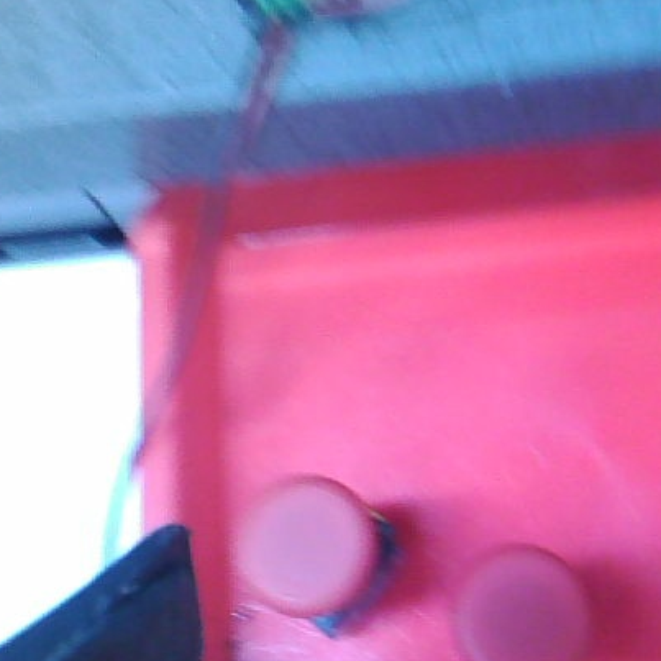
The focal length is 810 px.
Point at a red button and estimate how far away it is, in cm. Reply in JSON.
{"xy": [522, 610], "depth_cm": 21.5}
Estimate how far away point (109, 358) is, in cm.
32.3
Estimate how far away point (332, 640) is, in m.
0.282
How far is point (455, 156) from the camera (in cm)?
29.6
